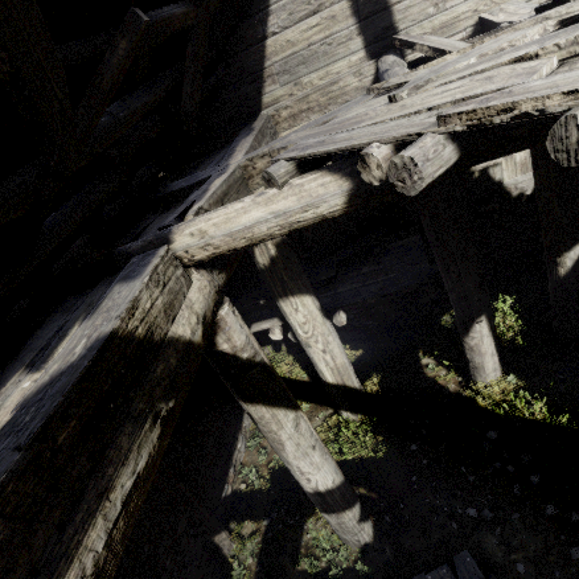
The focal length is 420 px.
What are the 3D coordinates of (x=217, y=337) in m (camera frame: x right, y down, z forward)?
(-0.70, 0.48, 4.16)

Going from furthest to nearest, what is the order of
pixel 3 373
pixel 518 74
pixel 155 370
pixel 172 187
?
1. pixel 172 187
2. pixel 3 373
3. pixel 155 370
4. pixel 518 74

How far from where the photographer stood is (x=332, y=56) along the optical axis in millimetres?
6918

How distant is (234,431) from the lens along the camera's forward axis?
858cm

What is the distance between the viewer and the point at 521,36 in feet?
10.8

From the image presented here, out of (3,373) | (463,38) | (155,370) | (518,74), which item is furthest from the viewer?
(463,38)

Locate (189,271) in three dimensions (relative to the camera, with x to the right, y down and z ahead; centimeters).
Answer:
(-91, -16, 394)

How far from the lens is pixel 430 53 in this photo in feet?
15.3

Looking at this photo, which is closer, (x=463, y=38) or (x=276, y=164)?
(x=276, y=164)

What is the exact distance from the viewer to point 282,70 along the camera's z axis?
7157 mm

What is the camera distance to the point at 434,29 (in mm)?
6500

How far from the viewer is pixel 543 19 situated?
3.35m

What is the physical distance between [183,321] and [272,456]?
5.76 m

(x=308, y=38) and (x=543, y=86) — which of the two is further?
(x=308, y=38)

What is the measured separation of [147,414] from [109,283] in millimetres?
1482

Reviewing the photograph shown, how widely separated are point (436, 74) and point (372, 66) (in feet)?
13.3

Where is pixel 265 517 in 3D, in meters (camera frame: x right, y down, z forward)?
(-0.43, 4.06, 7.37)

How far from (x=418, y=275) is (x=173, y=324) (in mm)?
4767

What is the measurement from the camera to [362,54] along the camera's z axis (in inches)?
269

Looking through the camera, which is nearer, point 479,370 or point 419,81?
point 419,81

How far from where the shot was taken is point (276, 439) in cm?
492

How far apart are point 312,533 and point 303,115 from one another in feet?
23.0

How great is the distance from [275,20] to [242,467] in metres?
8.01
